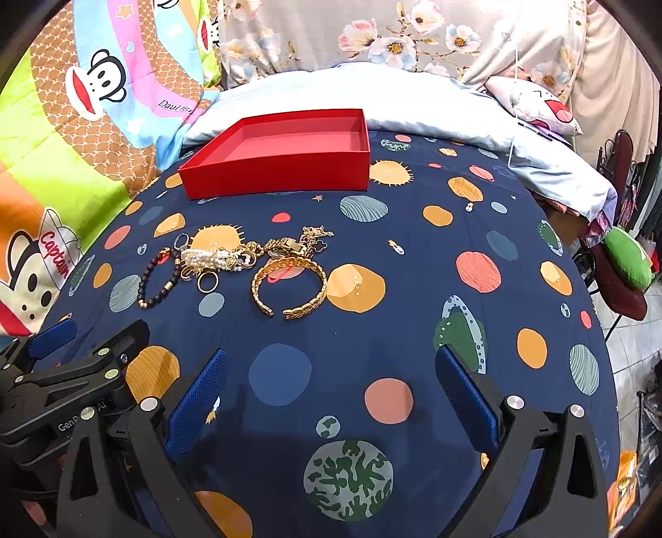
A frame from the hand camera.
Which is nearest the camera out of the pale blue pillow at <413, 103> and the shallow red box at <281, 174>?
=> the shallow red box
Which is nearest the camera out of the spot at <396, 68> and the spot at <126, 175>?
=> the spot at <126, 175>
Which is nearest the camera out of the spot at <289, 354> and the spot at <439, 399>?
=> the spot at <439, 399>
